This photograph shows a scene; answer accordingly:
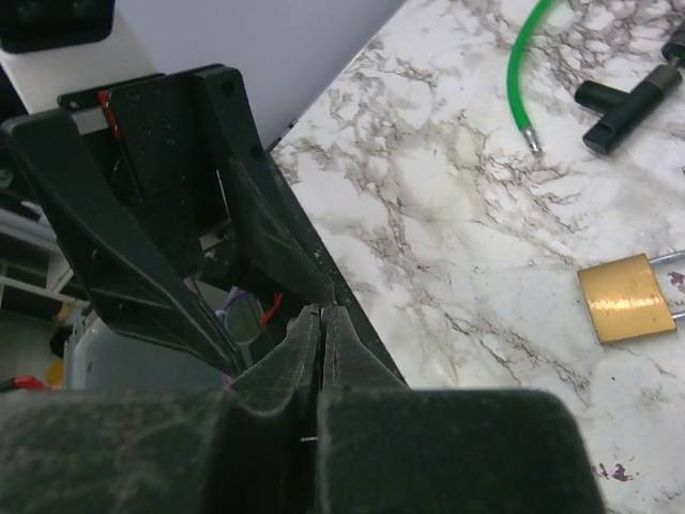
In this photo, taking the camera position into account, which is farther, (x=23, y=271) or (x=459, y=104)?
(x=23, y=271)

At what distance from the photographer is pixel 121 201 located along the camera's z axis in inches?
7.74

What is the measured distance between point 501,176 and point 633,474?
25.8 cm

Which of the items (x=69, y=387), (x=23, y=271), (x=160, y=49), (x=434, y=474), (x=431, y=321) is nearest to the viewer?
(x=434, y=474)

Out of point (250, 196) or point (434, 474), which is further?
point (250, 196)

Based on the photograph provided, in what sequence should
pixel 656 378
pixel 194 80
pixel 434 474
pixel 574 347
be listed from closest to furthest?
pixel 434 474 < pixel 194 80 < pixel 656 378 < pixel 574 347

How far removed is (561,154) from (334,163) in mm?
286

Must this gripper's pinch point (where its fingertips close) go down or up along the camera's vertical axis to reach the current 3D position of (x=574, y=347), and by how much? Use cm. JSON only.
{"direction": "down", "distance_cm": 4.5}

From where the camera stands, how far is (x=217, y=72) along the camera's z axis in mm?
190

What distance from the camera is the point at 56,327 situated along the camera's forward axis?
262.0cm

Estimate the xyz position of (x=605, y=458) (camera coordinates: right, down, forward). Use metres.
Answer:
(0.170, 0.130, 0.272)

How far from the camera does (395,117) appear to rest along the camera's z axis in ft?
1.721

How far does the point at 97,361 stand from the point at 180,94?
0.728 m

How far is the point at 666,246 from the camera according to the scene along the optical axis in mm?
296

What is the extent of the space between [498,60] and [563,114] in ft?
0.381

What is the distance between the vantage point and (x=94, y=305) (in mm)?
192

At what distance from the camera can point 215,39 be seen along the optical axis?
59.1 centimetres

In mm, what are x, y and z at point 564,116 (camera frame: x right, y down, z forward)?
(202, -132, 383)

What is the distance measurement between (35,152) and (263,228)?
9.3cm

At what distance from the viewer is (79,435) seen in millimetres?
32

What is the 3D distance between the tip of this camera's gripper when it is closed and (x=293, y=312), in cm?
35.0

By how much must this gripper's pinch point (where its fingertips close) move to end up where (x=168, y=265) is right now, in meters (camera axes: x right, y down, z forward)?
(-0.066, -0.017, 0.020)

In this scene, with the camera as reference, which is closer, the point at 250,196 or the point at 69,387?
the point at 250,196

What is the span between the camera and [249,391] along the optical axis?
76mm

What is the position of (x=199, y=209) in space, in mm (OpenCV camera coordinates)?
(-77, -27, 222)

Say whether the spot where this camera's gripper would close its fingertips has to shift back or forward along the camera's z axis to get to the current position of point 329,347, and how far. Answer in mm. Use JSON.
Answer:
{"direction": "back", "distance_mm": 46}

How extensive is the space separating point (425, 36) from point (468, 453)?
1.998ft
